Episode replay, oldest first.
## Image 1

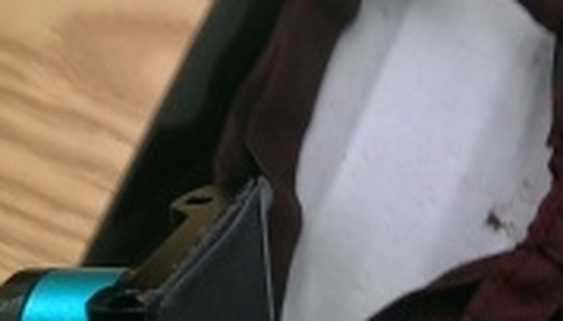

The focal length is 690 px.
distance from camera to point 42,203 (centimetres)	16.7
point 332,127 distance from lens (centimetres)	15.6
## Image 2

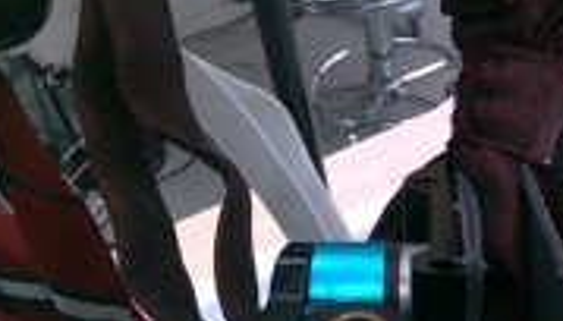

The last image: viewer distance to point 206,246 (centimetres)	33.2
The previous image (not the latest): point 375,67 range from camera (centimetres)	15.8
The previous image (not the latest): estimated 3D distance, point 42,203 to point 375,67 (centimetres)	8.1
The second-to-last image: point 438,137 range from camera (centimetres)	14.6
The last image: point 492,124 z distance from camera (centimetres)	8.7
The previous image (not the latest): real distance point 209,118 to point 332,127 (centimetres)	2.7
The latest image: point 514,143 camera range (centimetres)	8.6
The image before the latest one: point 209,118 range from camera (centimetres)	14.8
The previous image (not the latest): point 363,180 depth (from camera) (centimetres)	14.9
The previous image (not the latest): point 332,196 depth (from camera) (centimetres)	15.1
